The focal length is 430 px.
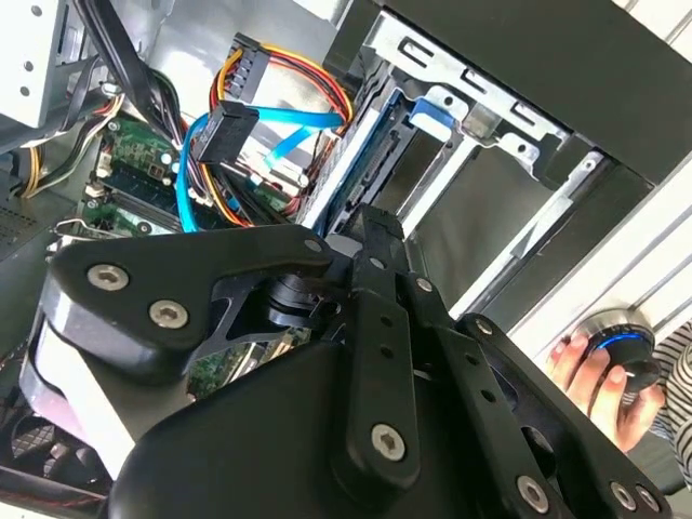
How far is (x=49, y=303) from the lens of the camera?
2.61 inches

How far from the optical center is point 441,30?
0.14m

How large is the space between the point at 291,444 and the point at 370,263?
0.224 ft

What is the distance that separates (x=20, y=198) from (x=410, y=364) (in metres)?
0.37

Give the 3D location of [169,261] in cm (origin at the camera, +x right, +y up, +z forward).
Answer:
(-3.4, -0.1, 8.2)

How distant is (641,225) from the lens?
0.36m

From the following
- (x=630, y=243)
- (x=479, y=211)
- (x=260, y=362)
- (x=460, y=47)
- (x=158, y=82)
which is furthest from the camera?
(x=630, y=243)

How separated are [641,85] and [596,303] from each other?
0.31 m

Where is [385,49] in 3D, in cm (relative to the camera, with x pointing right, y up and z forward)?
(1.4, 7.0, 14.3)

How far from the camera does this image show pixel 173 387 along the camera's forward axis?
70mm

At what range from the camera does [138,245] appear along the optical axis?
8.1 cm

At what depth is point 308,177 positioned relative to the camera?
263mm

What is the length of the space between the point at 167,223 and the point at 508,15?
0.29 metres

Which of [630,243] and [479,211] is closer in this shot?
[479,211]

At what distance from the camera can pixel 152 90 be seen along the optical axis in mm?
234

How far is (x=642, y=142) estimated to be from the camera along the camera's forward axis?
151mm

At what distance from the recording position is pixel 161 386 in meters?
0.07

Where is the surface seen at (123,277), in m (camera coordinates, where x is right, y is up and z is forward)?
(-0.038, -0.003, 0.073)

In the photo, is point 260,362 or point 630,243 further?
point 630,243

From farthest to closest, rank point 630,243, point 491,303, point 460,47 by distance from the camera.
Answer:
point 630,243 > point 491,303 > point 460,47

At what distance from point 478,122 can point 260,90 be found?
0.19 metres

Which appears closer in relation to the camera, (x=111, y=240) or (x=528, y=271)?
(x=111, y=240)

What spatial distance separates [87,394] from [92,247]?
0.084 ft
